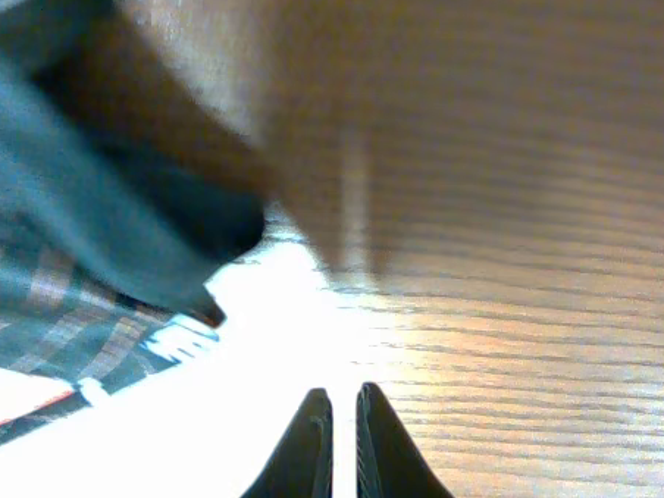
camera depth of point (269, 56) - 91 mm.
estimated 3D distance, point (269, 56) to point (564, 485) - 152 mm.
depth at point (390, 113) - 97 mm.
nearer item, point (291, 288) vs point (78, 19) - Point (78, 19).
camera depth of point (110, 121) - 93 mm.
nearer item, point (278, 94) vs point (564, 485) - Point (278, 94).
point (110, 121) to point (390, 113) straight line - 55 mm.
